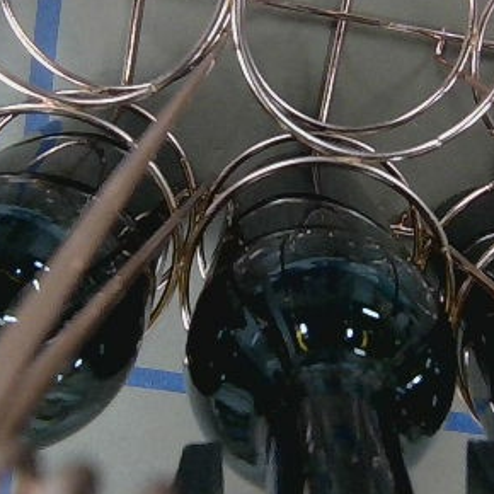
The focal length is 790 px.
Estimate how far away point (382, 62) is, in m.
0.344
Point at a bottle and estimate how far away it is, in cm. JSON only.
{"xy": [321, 363], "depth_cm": 17.5}
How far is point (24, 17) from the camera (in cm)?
33.7
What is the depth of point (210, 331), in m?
0.196
